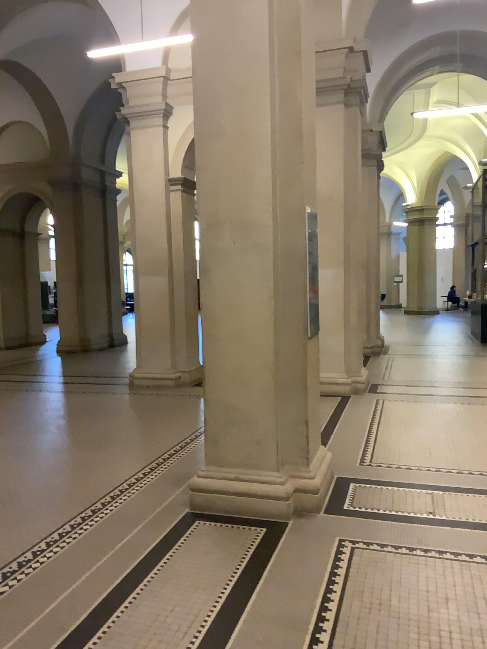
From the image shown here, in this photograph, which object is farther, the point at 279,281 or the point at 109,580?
the point at 279,281

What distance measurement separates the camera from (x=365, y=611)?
8.31 ft

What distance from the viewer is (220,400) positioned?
375cm

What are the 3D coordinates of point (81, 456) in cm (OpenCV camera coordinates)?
(-143, 123, 478)

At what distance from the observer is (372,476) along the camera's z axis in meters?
4.17

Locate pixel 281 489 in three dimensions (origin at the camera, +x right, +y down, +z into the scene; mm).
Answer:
(262, 1151, 3609)

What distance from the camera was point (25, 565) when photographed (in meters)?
3.00

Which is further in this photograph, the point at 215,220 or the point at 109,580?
the point at 215,220

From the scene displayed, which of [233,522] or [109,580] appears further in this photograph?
[233,522]

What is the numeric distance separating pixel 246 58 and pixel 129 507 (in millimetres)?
3129

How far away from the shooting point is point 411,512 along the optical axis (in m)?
3.57

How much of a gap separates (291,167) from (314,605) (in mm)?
2607

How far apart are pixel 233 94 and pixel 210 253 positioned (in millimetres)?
1062

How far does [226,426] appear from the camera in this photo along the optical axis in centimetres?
375

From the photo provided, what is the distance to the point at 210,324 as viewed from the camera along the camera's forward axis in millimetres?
3740

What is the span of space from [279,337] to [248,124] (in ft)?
4.69

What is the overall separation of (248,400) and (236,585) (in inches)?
48.3

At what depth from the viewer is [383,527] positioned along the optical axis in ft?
11.1

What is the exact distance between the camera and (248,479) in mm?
3709

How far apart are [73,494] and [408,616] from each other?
8.23 feet

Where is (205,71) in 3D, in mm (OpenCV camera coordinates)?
(-249, -1661, 3635)
